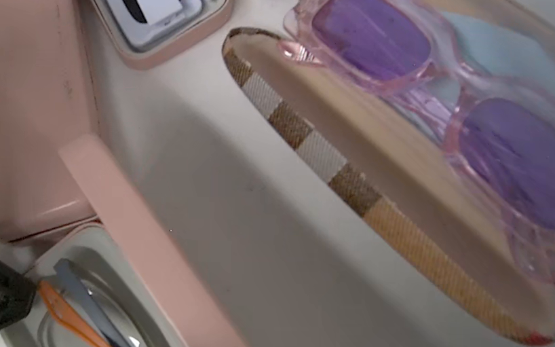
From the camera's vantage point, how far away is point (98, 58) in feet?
0.81

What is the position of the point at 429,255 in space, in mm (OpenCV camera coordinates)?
(48, 26, 176)

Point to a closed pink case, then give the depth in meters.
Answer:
(19, 102), 0.205 meters

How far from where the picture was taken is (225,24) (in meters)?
0.26

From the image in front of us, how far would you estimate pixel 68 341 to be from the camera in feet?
0.64

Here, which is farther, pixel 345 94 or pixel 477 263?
pixel 345 94

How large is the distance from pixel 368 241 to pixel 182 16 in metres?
0.14

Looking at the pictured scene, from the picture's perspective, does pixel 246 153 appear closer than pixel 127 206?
No

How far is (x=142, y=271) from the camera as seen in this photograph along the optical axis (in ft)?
0.42

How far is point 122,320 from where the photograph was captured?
0.20 m

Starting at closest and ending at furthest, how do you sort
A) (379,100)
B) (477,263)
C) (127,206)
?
(127,206)
(477,263)
(379,100)

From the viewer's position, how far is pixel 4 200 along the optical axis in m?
0.19

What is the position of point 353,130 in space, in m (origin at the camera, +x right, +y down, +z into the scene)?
(0.029, -0.017, 0.211)

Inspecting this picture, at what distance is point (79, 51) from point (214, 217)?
0.345 feet

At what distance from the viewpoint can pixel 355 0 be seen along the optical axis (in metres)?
0.23

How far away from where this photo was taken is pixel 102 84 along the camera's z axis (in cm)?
24.1

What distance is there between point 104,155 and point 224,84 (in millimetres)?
115

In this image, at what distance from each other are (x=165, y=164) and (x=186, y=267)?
10.8 cm
